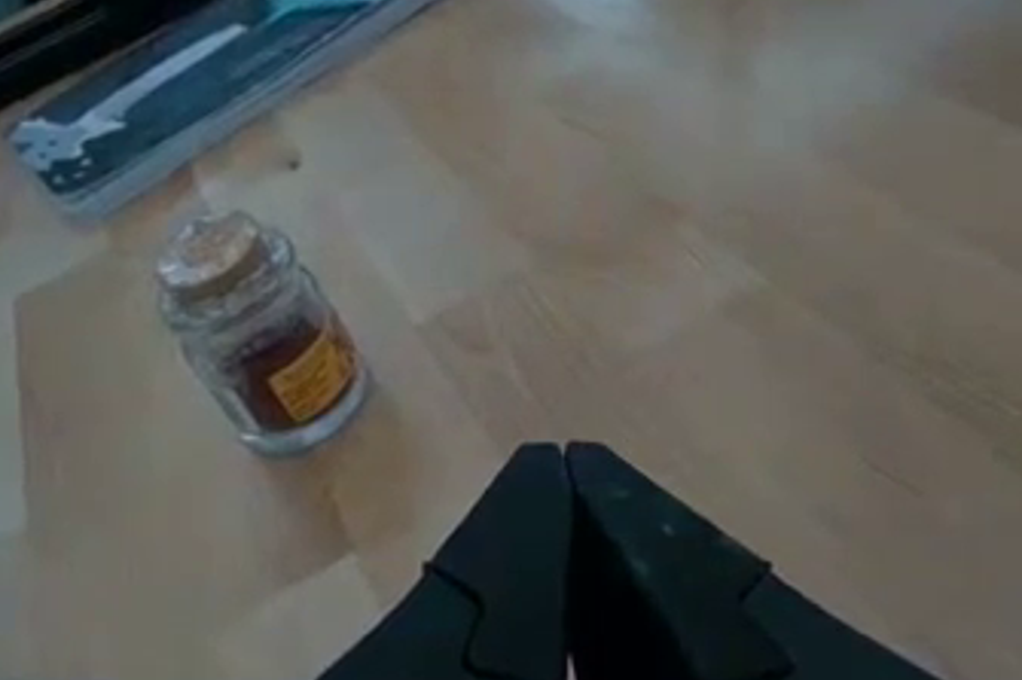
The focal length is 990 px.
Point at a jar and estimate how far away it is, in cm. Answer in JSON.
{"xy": [273, 361], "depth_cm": 25.9}
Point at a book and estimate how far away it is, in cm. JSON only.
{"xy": [221, 65], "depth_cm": 48.5}
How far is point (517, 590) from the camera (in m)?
0.07
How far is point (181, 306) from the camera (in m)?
0.25
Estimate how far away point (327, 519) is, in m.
0.25
